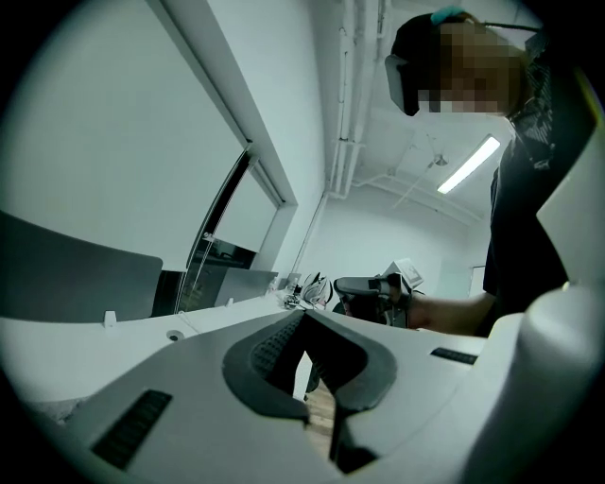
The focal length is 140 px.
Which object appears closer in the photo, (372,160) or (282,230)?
(282,230)

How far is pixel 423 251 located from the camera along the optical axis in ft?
7.983

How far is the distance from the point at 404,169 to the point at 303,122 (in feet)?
7.740

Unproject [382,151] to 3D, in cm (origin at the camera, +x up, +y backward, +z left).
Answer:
(159.1, -208.5, -142.6)

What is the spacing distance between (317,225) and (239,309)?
2.133 metres

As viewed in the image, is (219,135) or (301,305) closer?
(219,135)

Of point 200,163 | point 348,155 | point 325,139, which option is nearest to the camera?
point 200,163

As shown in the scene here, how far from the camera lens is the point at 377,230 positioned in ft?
8.651

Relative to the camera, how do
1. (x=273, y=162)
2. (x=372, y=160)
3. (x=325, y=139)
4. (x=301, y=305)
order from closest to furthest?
(x=273, y=162) < (x=301, y=305) < (x=325, y=139) < (x=372, y=160)

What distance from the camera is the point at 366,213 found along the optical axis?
2731 millimetres

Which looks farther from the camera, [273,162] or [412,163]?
[412,163]

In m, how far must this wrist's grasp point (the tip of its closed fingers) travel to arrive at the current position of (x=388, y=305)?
0.210

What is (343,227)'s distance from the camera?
2730mm

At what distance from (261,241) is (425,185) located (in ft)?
10.726

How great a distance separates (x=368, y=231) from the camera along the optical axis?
2.657m

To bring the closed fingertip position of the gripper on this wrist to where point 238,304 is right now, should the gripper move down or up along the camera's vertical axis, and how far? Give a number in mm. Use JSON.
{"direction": "down", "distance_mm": 367}

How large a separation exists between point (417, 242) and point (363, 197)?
1.484 meters

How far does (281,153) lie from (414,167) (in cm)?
264.9

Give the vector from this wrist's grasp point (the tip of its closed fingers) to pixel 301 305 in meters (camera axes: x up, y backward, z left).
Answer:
(-0.607, -1.288, 0.012)

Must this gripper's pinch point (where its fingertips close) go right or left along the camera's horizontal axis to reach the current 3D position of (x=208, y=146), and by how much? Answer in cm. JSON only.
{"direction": "left", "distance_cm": 44.1}

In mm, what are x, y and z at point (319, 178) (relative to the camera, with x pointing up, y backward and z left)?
(943, -2009, -260)

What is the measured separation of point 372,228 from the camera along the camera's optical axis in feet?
8.710

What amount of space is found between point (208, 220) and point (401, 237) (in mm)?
3126

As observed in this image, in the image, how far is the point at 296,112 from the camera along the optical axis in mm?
813

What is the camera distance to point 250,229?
1.189 meters

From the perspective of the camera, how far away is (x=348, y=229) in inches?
106.72

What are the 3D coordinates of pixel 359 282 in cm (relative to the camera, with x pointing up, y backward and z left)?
(-7.4, -24.4, -10.5)
